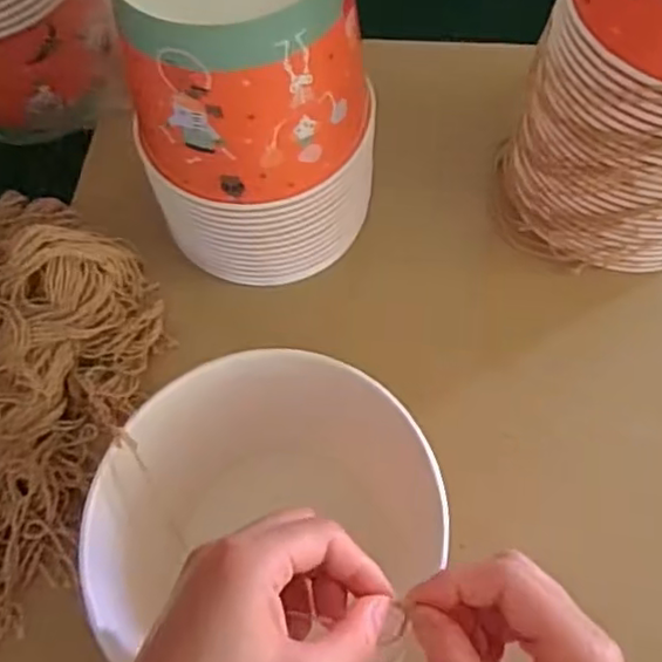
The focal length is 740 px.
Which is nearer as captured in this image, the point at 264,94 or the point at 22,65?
the point at 264,94

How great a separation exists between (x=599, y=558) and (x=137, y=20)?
0.405 m

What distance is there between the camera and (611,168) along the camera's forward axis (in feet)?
1.473

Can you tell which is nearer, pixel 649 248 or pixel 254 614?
pixel 254 614

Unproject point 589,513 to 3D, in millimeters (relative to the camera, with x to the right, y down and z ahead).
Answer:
(160, 110, 475)

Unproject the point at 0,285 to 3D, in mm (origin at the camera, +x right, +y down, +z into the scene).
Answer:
(-211, -31, 472)

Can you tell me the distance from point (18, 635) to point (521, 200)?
0.440 meters

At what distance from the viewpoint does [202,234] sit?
0.501m

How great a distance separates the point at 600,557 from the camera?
1.526ft

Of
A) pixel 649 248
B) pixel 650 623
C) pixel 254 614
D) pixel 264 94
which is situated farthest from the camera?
pixel 649 248

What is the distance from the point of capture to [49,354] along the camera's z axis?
0.482 m

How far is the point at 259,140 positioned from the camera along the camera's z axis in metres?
0.407

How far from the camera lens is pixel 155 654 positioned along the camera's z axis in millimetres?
282

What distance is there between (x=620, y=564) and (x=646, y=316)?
16.9cm

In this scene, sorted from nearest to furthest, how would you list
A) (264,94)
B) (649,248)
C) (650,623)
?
1. (264,94)
2. (650,623)
3. (649,248)

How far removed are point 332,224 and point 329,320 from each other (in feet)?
0.415

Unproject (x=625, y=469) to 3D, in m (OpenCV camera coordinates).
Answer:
(0.186, 0.084, 0.481)

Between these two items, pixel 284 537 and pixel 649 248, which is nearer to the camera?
pixel 284 537

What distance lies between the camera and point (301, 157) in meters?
0.432

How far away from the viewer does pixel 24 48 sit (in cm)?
51.9

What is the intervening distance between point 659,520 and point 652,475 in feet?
0.089

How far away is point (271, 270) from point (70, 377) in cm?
15.2

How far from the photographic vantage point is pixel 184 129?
1.350 feet
